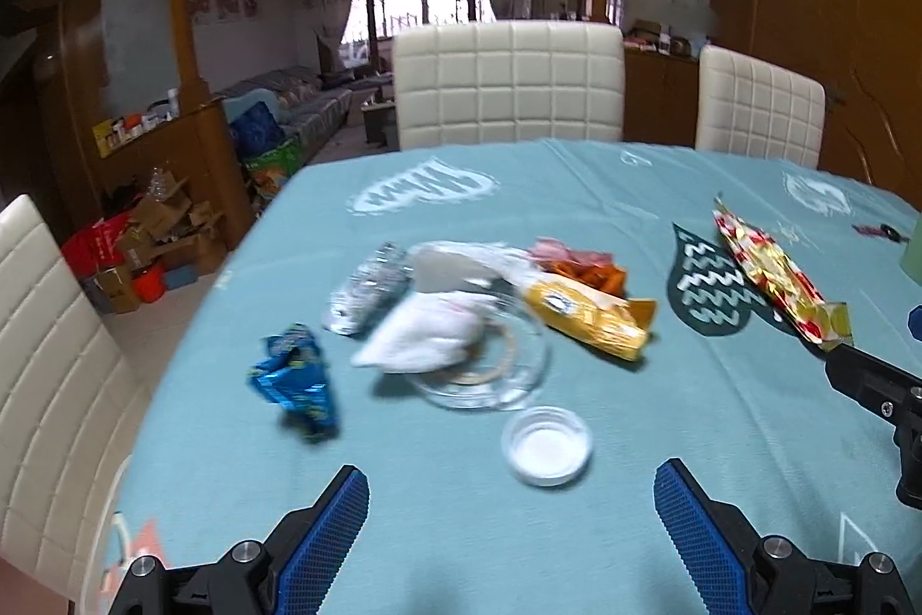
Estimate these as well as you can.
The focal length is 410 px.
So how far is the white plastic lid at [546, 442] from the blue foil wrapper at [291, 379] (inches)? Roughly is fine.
5 in
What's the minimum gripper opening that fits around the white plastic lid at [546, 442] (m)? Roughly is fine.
0.04 m
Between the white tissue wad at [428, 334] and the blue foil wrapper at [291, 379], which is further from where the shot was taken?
the white tissue wad
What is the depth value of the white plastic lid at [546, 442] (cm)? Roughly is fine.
20 cm
